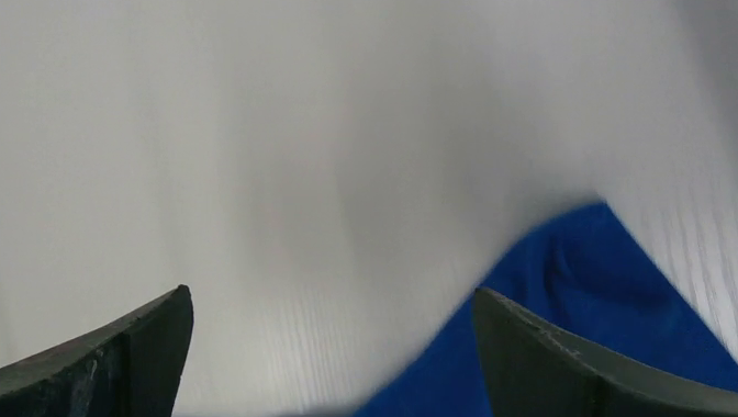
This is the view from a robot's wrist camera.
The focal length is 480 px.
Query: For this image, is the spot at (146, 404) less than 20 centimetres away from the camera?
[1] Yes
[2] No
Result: 1
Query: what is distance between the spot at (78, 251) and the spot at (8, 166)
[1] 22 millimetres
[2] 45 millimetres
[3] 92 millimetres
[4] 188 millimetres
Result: 3
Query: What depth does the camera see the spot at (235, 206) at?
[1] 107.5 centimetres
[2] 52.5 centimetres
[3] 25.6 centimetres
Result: 3
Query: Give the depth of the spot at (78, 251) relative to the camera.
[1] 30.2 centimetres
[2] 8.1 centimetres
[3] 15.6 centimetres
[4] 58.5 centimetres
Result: 1
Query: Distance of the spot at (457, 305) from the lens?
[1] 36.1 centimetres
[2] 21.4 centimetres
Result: 2
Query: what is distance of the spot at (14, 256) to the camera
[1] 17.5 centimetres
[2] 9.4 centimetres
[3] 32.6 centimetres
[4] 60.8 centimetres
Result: 3
